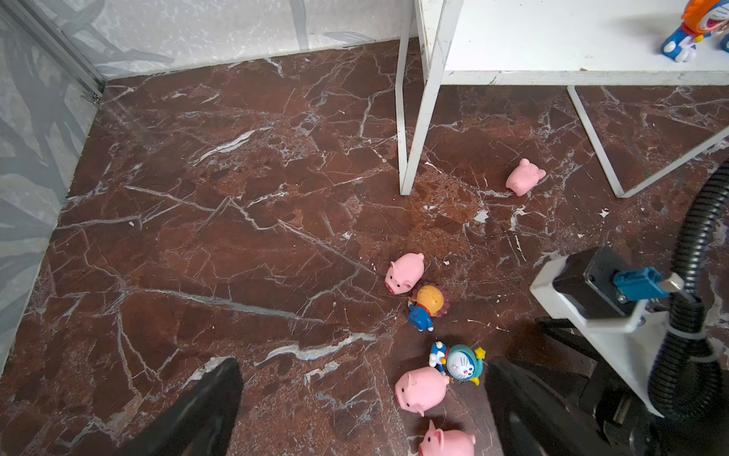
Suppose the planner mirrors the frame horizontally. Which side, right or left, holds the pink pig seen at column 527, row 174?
left
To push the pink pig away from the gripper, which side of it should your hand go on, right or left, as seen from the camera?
left
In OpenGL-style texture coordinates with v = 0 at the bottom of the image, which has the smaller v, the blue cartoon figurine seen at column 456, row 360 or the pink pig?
the blue cartoon figurine
